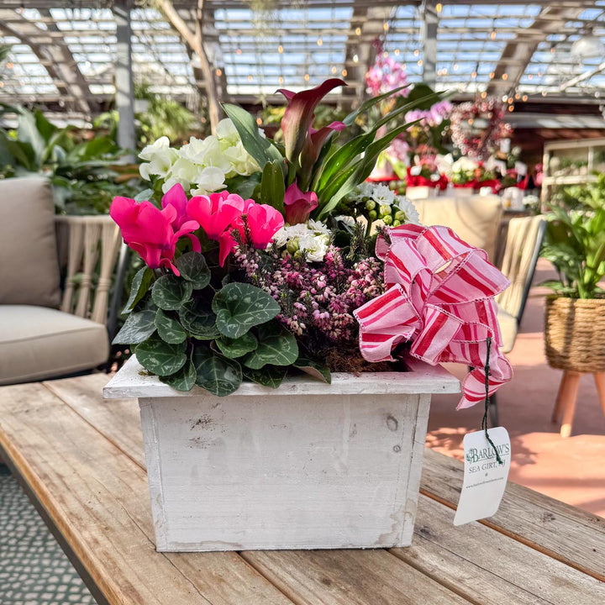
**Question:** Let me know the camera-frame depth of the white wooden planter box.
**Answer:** 29.1 inches

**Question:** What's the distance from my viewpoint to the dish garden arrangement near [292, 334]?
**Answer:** 28.3 inches

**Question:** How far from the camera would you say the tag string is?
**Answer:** 28.4 inches

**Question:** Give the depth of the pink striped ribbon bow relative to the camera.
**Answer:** 27.8 inches

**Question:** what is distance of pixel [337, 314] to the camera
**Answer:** 28.4 inches

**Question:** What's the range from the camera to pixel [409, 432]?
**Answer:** 29.0 inches

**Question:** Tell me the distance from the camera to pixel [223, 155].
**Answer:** 31.7 inches

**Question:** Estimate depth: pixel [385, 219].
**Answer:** 31.5 inches

